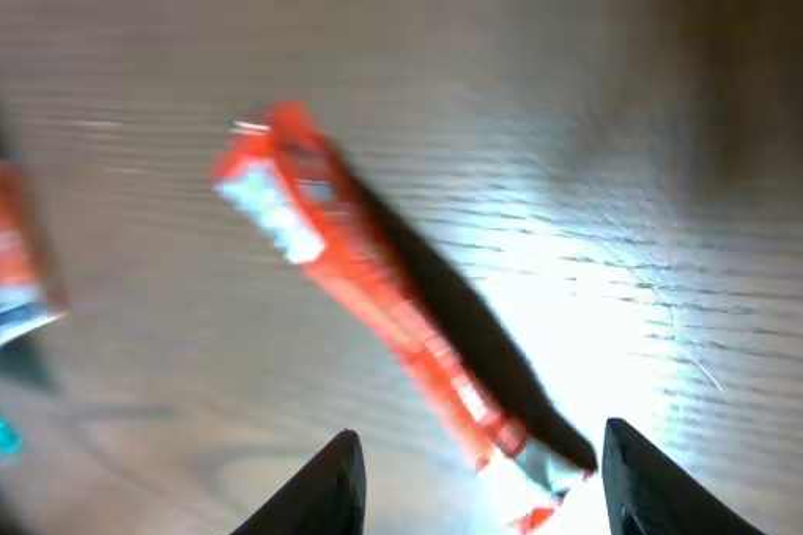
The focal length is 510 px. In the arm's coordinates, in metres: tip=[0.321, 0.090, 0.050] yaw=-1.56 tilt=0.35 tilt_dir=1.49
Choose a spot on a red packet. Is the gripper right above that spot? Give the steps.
Red packet: at (389, 299)
Going straight down, the gripper lands at: (544, 322)
Error right in the image: about -0.043 m
Error up in the image: about 0.006 m
Image right, in the arm's axes = (cos(yaw), sin(yaw)) = (cos(-1.56), sin(-1.56)) = (0.011, -1.000)
Image up, in the arm's axes = (-sin(yaw), cos(yaw)) = (1.000, 0.011)
Move = error right * image right + error up * image up = -0.043 * (0.011, -1.000) + 0.006 * (1.000, 0.011) = (0.006, 0.043) m
New position = tip + move = (0.321, 0.090) + (0.006, 0.043) = (0.327, 0.133) m
Length of the move = sqrt(0.006^2 + 0.043^2) = 0.043 m
Lined up (within 0.02 m)? 0.043 >= 0.02, so no
